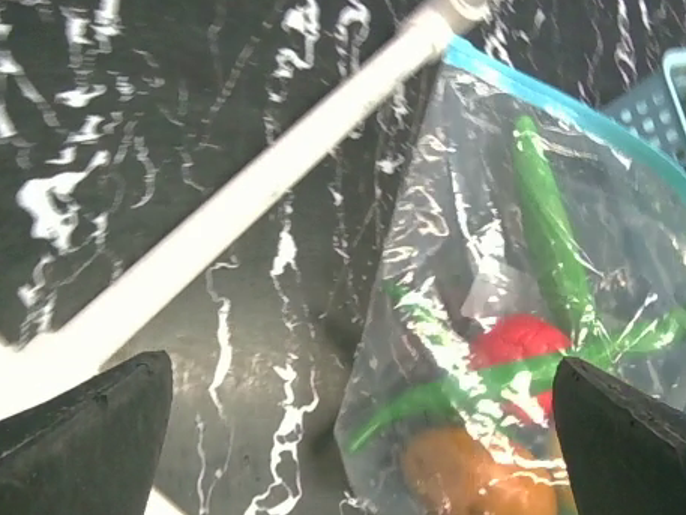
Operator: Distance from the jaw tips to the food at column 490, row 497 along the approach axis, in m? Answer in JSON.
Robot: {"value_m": 0.049}
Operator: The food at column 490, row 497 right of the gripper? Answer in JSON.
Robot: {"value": true}
